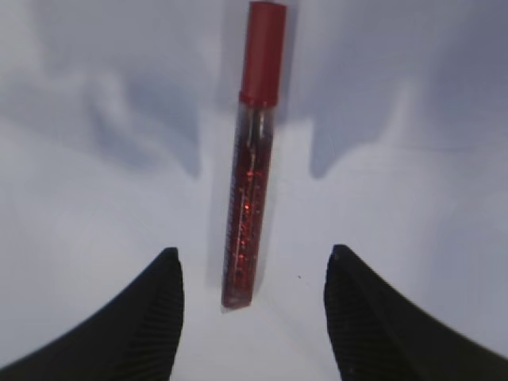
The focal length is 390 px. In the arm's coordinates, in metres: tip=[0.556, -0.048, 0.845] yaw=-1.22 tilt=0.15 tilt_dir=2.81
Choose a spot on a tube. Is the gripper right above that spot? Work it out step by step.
Tube: pixel (250, 182)
Where the gripper would land: (259, 193)
Gap right in the picture ≈ -0.004 m
Gap up in the picture ≈ 0.005 m
Picture right, in the arm's axes = (cos(yaw), sin(yaw)) = (cos(-1.22), sin(-1.22)) = (0.344, -0.939)
Picture up, in the arm's axes = (-sin(yaw), cos(yaw)) = (0.939, 0.344)
Move = gap right * picture right + gap up * picture up = -0.004 * (0.344, -0.939) + 0.005 * (0.939, 0.344) = (0.003, 0.005) m
New position = tip + move = (0.556, -0.048) + (0.003, 0.005) = (0.559, -0.043) m
Length of the move = sqrt(0.003^2 + 0.005^2) = 0.006 m
Lined up (within 0.02 m)? 0.006 < 0.02, so yes
